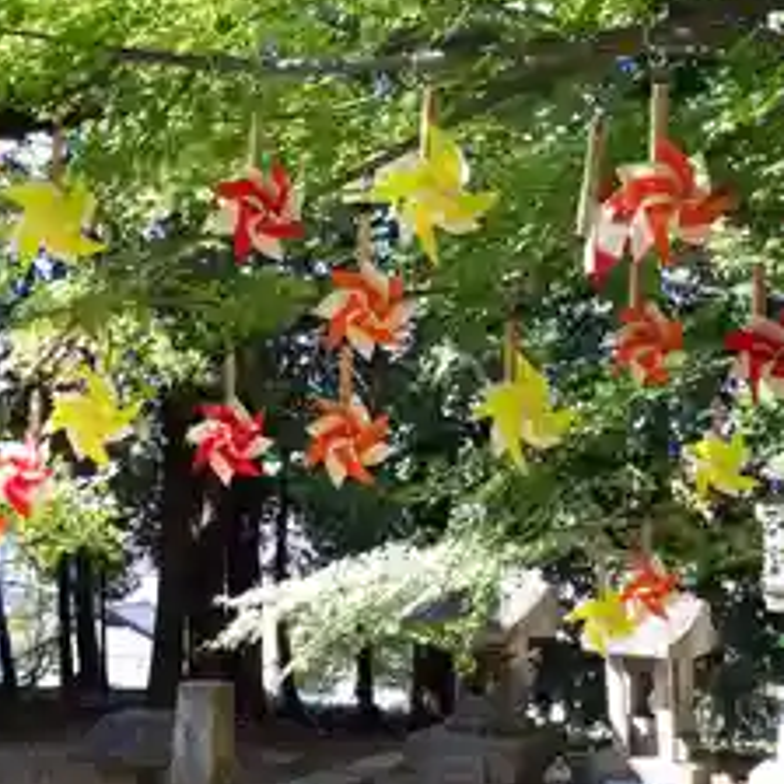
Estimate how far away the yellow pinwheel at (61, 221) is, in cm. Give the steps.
Edges: (15, 242), (101, 242)
Actual size ≈ 14.4 cm
Size in the image = 101 - 15 = 86 px
Focal length ≈ 1380 px
Depth = focal length * actual size / size in the image = 1380 * 14.4 / 86 = 231.1 cm
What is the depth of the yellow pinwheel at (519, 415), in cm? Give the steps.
Edges: (514, 355), (568, 432)
Actual size ≈ 15.9 cm
Size in the image = sqrt((568 - 514)^2 + (432 - 355)^2) = 94 px
Depth = focal length * actual size / size in the image = 1380 * 15.9 / 94 = 233.4 cm
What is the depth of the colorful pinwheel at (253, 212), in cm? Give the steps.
Edges: (275, 164), (275, 259)
Actual size ≈ 15.8 cm
Size in the image = 259 - 164 = 95 px
Depth = focal length * actual size / size in the image = 1380 * 15.8 / 95 = 229.5 cm
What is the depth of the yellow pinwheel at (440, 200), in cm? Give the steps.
Edges: (404, 156), (465, 234)
Actual size ≈ 14.7 cm
Size in the image = sqrt((465 - 404)^2 + (234 - 156)^2) = 99 px
Depth = focal length * actual size / size in the image = 1380 * 14.7 / 99 = 204.9 cm
